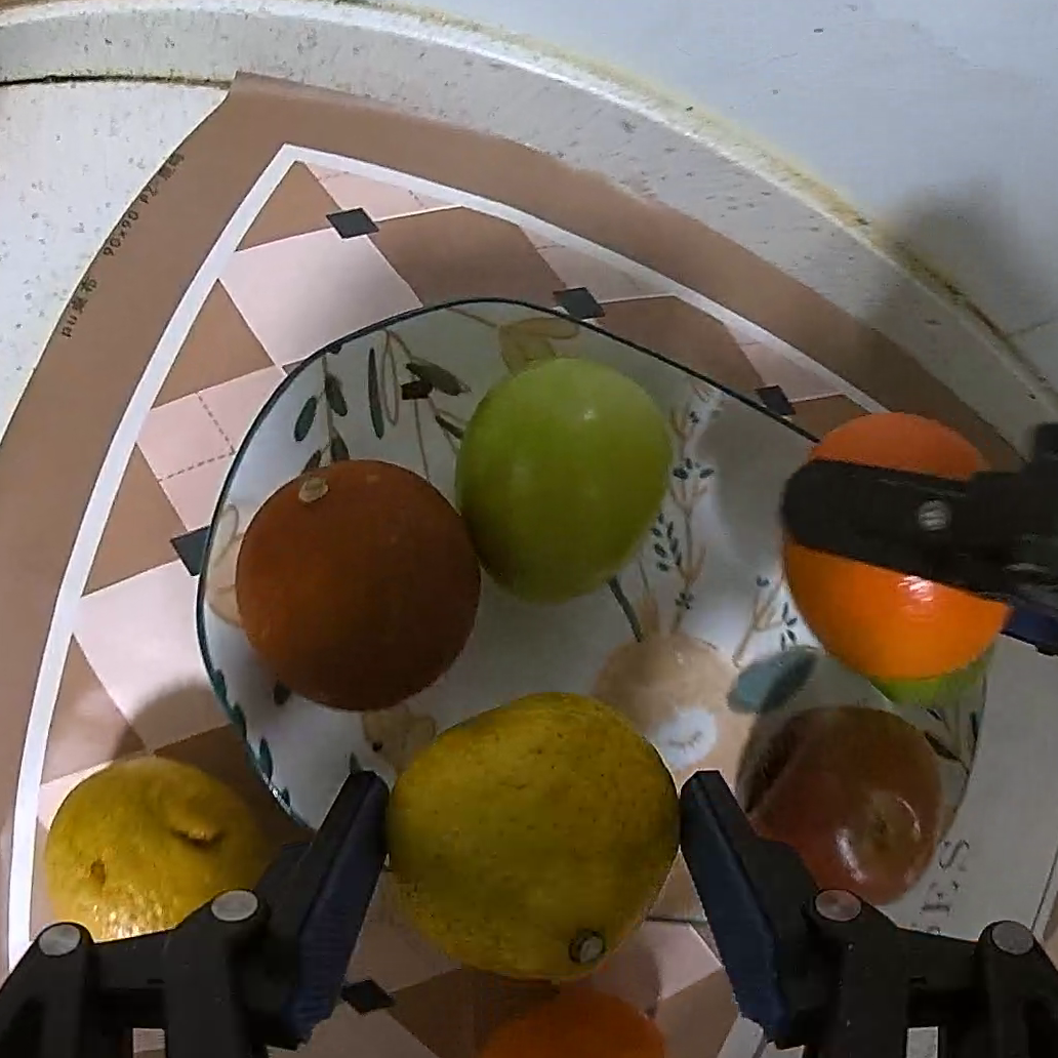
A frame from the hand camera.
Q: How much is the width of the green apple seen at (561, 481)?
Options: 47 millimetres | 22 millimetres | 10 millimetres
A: 47 millimetres
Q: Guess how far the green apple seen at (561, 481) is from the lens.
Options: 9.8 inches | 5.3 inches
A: 5.3 inches
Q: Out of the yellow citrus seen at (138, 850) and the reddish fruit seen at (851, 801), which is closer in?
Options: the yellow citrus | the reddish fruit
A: the yellow citrus
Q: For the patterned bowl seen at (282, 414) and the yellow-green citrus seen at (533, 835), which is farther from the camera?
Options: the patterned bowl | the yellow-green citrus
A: the patterned bowl
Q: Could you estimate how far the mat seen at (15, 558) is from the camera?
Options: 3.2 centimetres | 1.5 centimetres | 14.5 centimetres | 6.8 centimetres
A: 14.5 centimetres
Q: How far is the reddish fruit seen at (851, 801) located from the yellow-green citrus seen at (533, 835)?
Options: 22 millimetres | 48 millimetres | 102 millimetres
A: 102 millimetres
